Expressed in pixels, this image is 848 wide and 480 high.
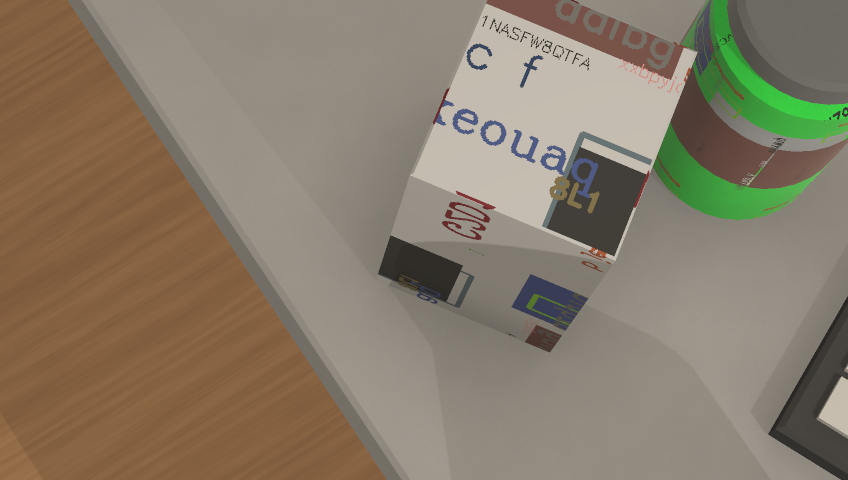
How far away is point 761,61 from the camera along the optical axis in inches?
25.83

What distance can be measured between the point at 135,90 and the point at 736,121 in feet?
0.699

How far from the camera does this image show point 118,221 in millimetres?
1567

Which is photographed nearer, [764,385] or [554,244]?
[554,244]

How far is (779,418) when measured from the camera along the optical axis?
75.7 cm

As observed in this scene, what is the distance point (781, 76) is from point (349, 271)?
0.175m

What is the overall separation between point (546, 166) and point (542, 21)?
0.043 metres

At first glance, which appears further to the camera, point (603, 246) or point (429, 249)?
point (429, 249)

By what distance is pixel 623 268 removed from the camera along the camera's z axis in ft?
2.535

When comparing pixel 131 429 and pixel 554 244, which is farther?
pixel 131 429

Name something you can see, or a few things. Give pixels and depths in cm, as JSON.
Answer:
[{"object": "box", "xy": [534, 165], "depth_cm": 64.9}]

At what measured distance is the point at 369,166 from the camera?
2.536ft

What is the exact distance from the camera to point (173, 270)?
1562 millimetres

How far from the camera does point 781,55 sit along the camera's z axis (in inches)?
25.68

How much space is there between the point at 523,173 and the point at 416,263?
8.7 centimetres

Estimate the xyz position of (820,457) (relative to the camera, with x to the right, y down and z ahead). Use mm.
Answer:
(128, 70, 751)

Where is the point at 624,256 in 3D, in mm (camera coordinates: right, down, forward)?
(67, 5, 774)

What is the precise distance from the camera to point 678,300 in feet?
2.531
